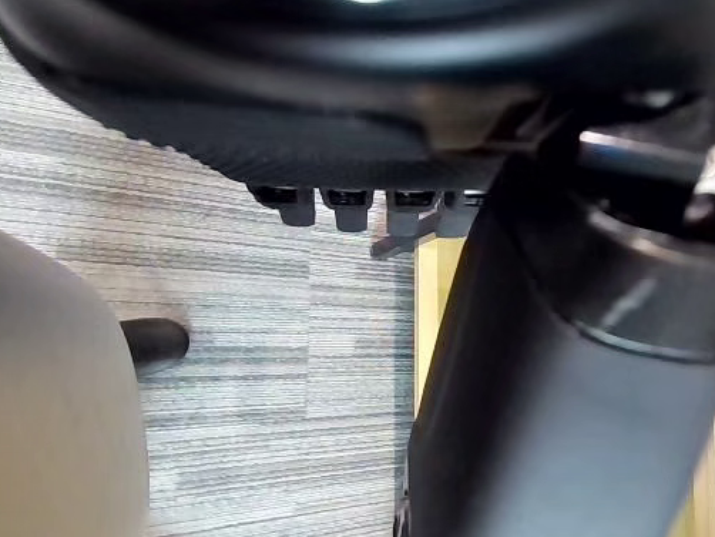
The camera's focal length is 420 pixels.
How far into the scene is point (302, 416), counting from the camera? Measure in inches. 23.1 inches
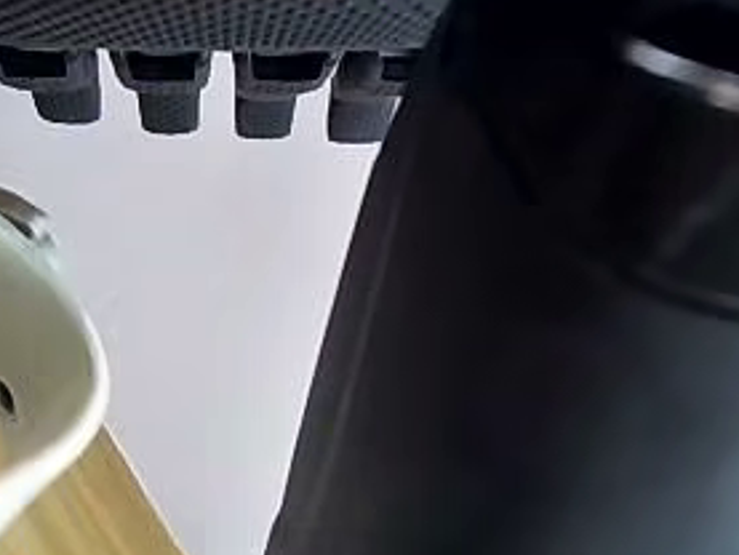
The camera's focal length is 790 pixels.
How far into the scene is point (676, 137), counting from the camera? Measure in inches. 1.9 inches
